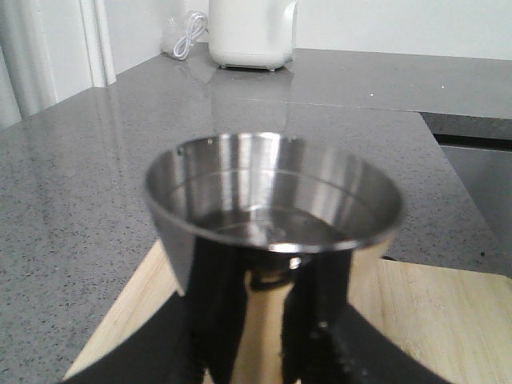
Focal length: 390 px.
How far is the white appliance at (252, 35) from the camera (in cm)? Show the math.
True span ≈ 20.3 cm
Endpoints: (209, 35), (294, 35)
Span in pixels = 294 − 209 = 85 px
Distance from the camera = focal length × true span / span in pixels = 390 × 20.3 / 85 = 93.1 cm
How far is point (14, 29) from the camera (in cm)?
58.7
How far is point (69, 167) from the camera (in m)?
0.474
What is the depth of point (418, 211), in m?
0.411
